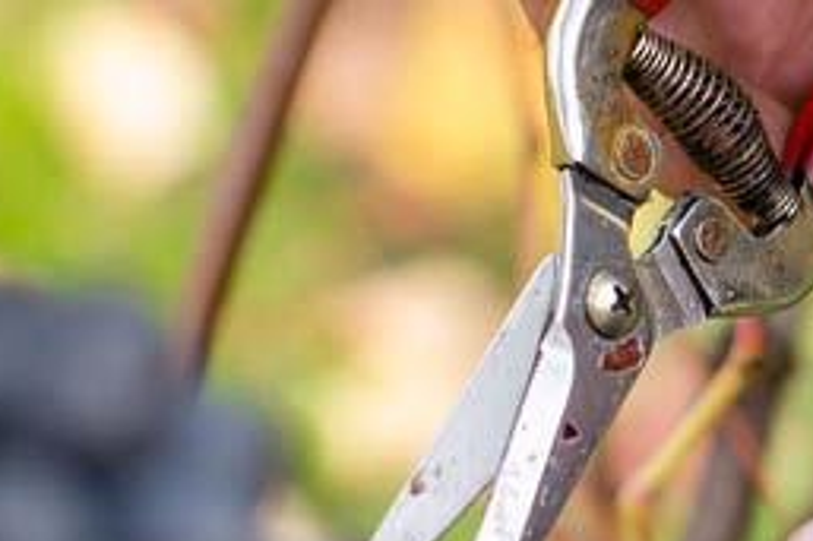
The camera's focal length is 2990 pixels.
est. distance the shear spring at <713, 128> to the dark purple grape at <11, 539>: 171 mm.
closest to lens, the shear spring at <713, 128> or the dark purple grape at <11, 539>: The dark purple grape.
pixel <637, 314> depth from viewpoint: 377 mm.
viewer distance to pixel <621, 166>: 376 mm.
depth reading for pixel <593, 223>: 375 mm.
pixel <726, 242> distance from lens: 389 mm.
